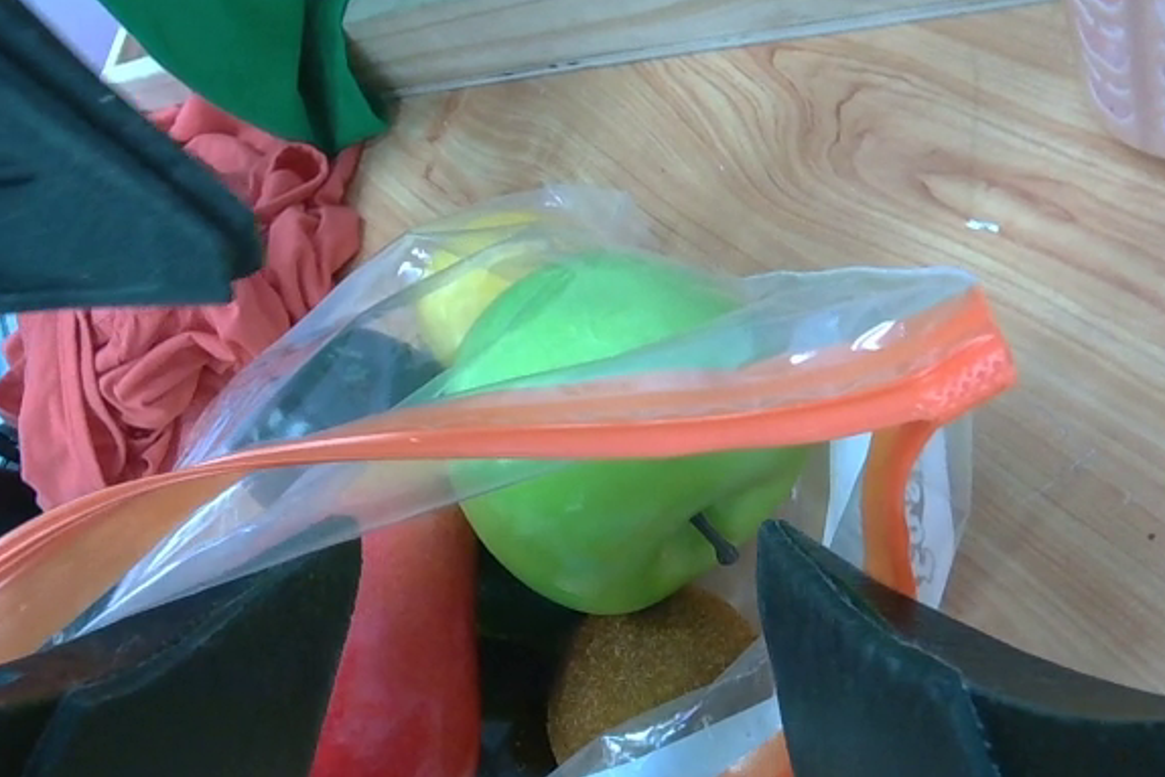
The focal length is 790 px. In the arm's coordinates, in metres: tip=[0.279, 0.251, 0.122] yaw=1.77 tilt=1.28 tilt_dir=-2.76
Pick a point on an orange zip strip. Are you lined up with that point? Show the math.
Orange zip strip: at (615, 431)
Going straight down, the gripper lands at: (606, 557)
Gap right in the image ≈ 0.030 m
Gap up in the image ≈ 0.006 m
Image right, in the arm's axes = (cos(yaw), sin(yaw)) = (cos(1.77), sin(1.77)) = (-0.198, 0.980)
Image up, in the arm's axes = (-sin(yaw), cos(yaw)) = (-0.980, -0.198)
Move = gap right × image right + gap up × image up = 0.030 × (-0.198, 0.980) + 0.006 × (-0.980, -0.198) = (-0.012, 0.028) m
Goal = tip + move = (0.279, 0.251) + (-0.012, 0.028) = (0.267, 0.279) m
Length of the move = √((-0.012)² + 0.028²) = 0.030 m
Lined up (within 0.02 m)? 0.030 ≥ 0.02, so no
